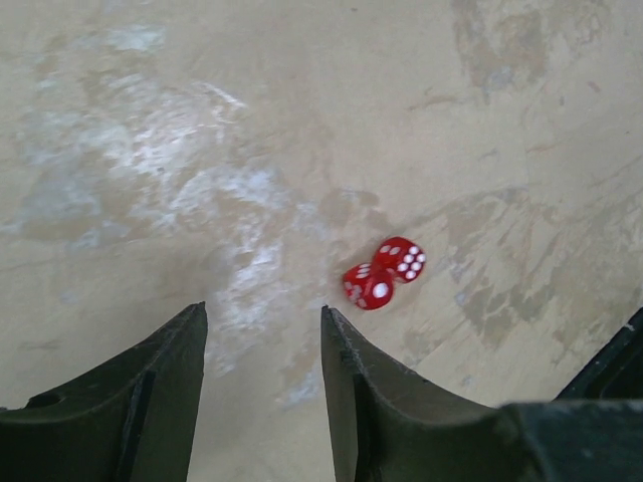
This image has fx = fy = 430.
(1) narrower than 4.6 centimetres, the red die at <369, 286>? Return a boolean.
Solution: true
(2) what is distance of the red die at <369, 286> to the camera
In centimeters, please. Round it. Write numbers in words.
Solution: twenty centimetres
